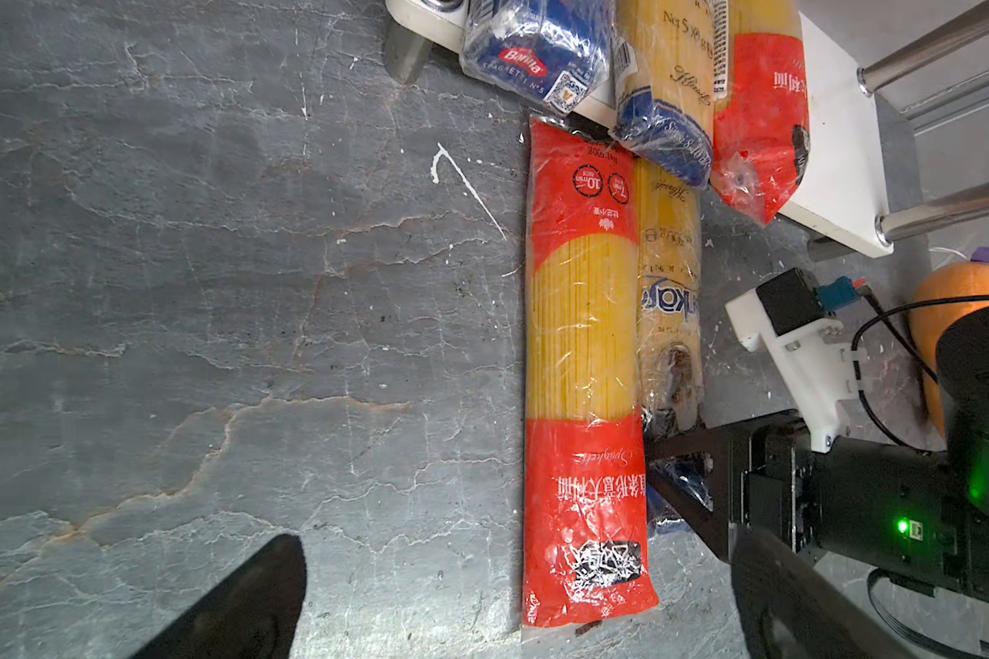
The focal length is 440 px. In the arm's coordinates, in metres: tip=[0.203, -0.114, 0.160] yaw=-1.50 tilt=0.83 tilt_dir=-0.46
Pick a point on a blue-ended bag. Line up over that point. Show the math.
Blue-ended bag: pixel (668, 291)
Going straight down, the gripper lands at: (369, 482)
Error right in the picture ≈ 0.189 m
Error up in the picture ≈ 0.112 m
Picture right, in the arm's axes = (cos(yaw), sin(yaw)) = (cos(-1.50), sin(-1.50)) = (0.071, -0.997)
Picture up, in the arm's axes = (-sin(yaw), cos(yaw)) = (0.997, 0.071)
Move = error right · picture right + error up · picture up = 0.189 · (0.071, -0.997) + 0.112 · (0.997, 0.071) = (0.125, -0.180) m
Target = tip + move = (0.203, -0.114) + (0.125, -0.180) = (0.328, -0.294) m
Distance to move = √(0.125² + (-0.180)²) = 0.219 m
Lined up already (within 0.02 m)? 0.219 ≥ 0.02, so no
